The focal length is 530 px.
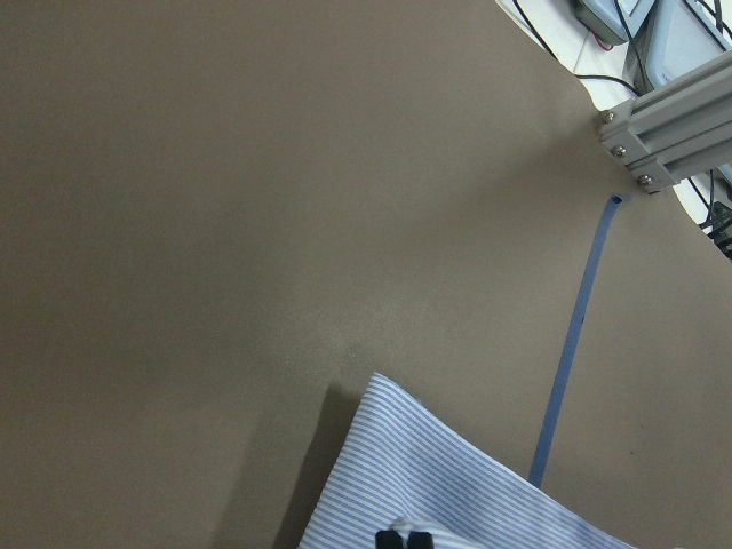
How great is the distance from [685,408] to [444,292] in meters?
0.22

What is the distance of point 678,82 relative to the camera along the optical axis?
0.35m

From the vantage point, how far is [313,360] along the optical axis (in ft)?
0.77

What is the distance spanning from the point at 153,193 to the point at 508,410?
0.21m

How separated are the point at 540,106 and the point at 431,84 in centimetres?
9.4

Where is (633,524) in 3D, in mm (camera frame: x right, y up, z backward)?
(160, -149, -319)

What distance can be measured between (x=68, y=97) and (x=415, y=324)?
7.05 inches

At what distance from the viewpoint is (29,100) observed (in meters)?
0.20

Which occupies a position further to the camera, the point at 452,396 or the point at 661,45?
the point at 661,45

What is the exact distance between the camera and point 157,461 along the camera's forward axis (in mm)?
194

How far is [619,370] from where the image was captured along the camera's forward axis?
1.131 ft

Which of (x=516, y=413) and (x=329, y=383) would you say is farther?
(x=516, y=413)

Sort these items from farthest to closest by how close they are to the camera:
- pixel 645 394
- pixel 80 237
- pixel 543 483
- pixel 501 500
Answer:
1. pixel 645 394
2. pixel 543 483
3. pixel 501 500
4. pixel 80 237

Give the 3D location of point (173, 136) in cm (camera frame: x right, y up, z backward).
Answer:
(-8.1, 5.9, -22.4)

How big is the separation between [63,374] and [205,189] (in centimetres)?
9.1

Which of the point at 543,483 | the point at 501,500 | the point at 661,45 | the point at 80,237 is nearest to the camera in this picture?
the point at 80,237

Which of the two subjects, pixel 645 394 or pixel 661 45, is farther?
pixel 661 45

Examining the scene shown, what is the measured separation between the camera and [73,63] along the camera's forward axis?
0.688 feet

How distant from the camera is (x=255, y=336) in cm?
22.3

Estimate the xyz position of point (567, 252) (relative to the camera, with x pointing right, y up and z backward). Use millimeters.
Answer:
(130, 16, -344)

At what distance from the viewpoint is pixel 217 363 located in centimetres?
21.3

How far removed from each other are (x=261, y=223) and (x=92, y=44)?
98 mm

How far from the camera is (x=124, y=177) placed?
21.0 centimetres
